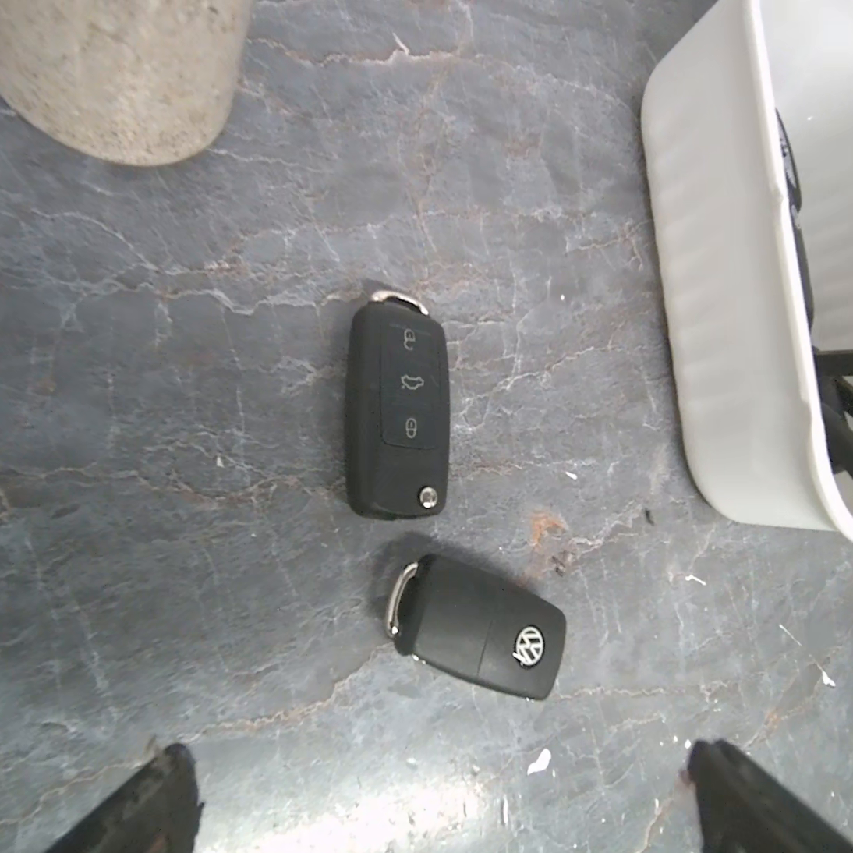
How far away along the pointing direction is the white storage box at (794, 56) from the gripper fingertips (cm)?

about 28.2 cm

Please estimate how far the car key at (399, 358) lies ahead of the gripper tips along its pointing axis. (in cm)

about 9.8 cm

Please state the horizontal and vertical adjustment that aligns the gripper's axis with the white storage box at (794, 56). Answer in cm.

18.9 cm right / 14.7 cm up

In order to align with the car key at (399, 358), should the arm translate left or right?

left

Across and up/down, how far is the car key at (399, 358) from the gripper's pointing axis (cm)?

1.4 cm left / 4.3 cm up

